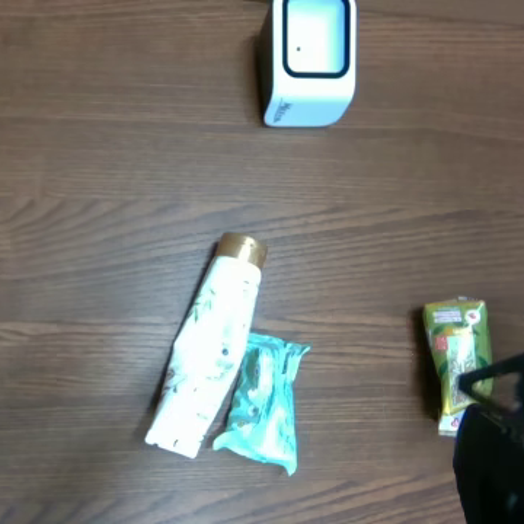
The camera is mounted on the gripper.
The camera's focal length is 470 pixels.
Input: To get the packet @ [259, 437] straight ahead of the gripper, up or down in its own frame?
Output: You'd move down.
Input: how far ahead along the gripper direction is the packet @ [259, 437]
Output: About 24.2 cm, forward only.
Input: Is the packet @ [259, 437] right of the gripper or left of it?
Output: That's right.
